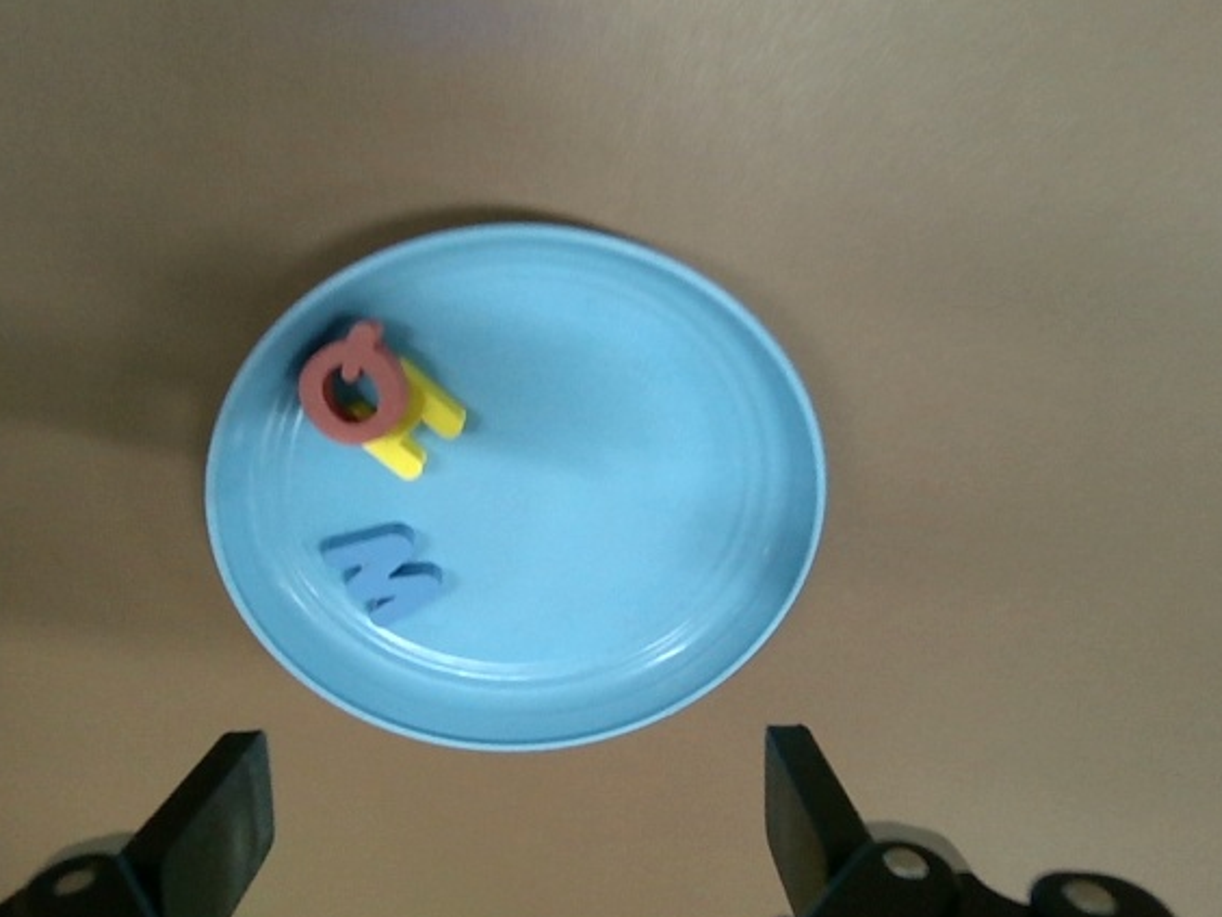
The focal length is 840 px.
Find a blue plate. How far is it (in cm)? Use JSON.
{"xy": [592, 627], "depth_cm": 31.5}
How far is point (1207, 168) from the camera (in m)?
0.257
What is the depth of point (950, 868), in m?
0.104
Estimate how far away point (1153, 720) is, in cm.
37.0
